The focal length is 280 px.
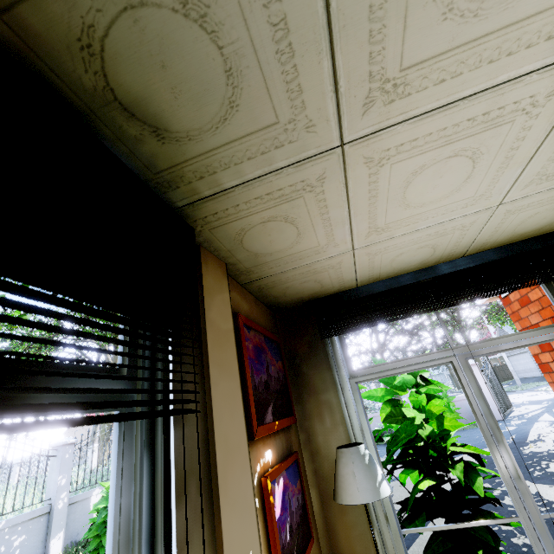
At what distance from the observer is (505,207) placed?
193 centimetres

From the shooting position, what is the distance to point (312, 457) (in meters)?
2.47

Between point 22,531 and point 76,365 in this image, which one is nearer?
point 76,365

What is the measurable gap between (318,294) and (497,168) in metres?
1.68

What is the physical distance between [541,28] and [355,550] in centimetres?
322

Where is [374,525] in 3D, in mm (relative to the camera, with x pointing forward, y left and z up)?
(2160, -759, -1941)

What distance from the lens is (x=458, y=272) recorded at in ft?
8.41

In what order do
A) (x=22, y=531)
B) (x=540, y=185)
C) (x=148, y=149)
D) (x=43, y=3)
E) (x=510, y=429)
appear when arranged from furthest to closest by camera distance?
(x=510, y=429)
(x=22, y=531)
(x=540, y=185)
(x=148, y=149)
(x=43, y=3)

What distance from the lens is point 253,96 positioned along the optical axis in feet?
3.10

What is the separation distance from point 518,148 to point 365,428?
231 cm

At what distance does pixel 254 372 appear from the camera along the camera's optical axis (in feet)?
6.04

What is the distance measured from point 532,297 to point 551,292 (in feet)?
5.07

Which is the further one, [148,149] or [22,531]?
[22,531]

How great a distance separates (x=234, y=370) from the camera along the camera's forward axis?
1540mm

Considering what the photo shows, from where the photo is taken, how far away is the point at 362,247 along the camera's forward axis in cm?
207

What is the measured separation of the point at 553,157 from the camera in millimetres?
1544

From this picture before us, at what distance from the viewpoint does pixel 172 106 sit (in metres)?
0.93

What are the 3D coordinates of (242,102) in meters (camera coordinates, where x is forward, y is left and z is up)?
(0.96, 0.12, 0.60)

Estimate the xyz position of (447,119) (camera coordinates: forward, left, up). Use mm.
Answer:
(1178, -727, 672)

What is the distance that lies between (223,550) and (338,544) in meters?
1.73

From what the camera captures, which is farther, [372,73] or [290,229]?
[290,229]

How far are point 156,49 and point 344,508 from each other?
308cm

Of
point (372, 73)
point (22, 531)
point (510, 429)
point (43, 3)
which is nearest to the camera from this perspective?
point (43, 3)
